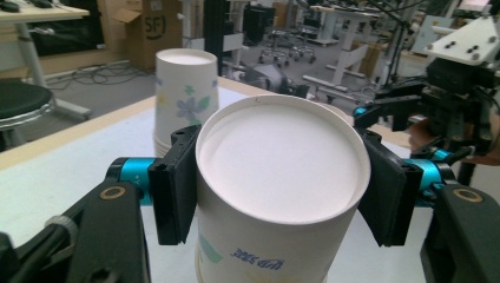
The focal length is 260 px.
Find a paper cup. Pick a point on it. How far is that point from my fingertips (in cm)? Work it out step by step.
Where the fingertips would meet: at (271, 158), depth ≈ 11.4 cm
Paper cup: at (186, 66), depth ≈ 21.4 cm
Forward = object depth - fingertip depth = 21.4 - 11.4 = 10.0 cm
Right of the fingertips ≈ -6.2 cm
Down from the fingertips ≈ -7.0 cm
Straight-line distance = √(forward² + right² + down²) = √(10.0² + (-6.2)² + (-7.0)²) = 13.7 cm
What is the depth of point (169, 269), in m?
0.241
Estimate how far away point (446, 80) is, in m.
0.261
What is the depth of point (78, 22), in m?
2.204
